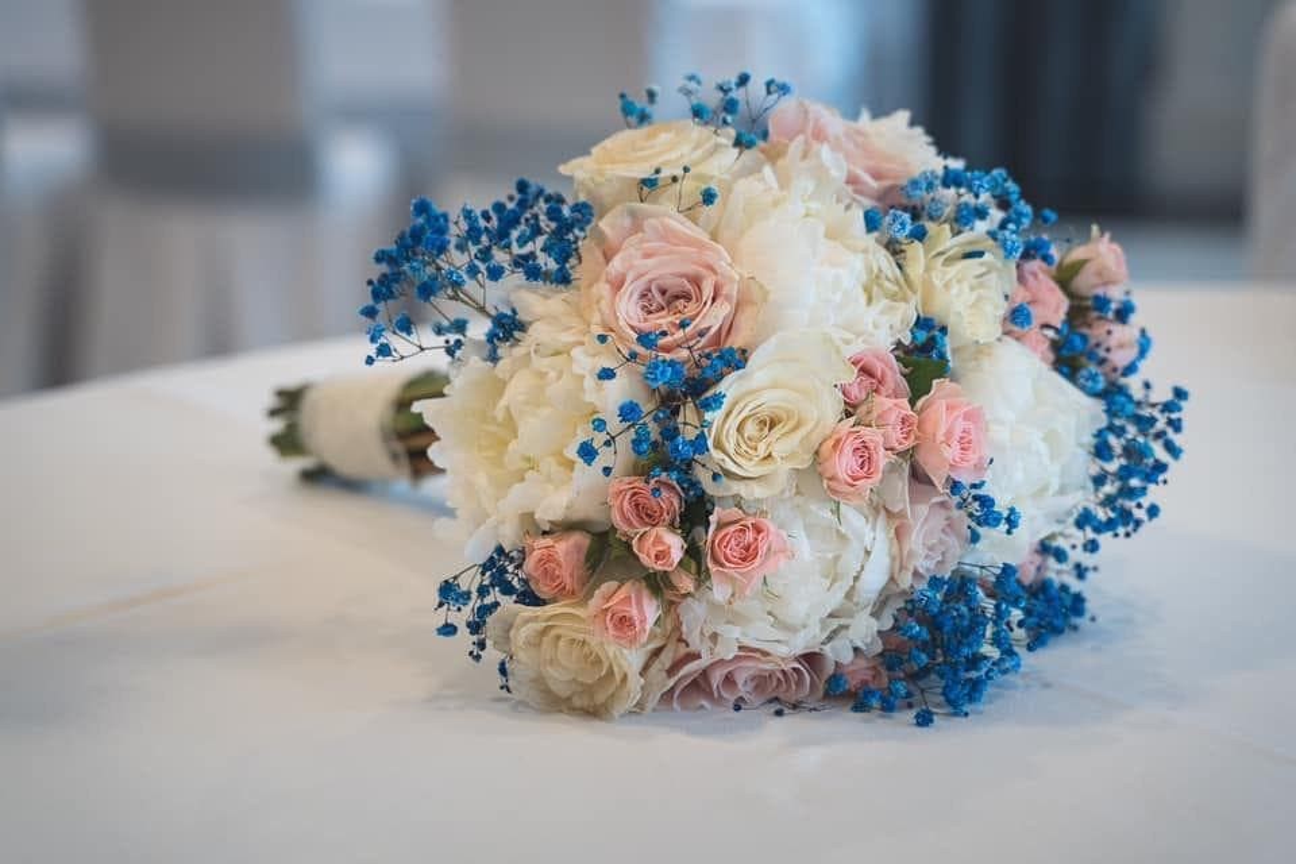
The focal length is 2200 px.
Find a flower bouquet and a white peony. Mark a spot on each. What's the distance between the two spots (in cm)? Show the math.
Flower bouquet: pixel (771, 417), depth ≈ 67.2 cm
White peony: pixel (529, 428), depth ≈ 67.8 cm
Difference across the image ≈ 7.4 cm
Depth difference = 67.8 − 67.2 = 0.6 cm
Straight-line distance = √(difference across the image² + depth difference²) = √(7.4² + 0.6²) = 7.4 cm
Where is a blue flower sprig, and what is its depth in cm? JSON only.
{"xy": [469, 269], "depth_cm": 70.6}
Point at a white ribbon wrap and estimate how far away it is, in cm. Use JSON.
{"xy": [355, 425], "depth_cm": 96.6}
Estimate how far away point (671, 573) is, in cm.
68.0
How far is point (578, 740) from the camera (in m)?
0.682
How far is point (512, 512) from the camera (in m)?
0.688
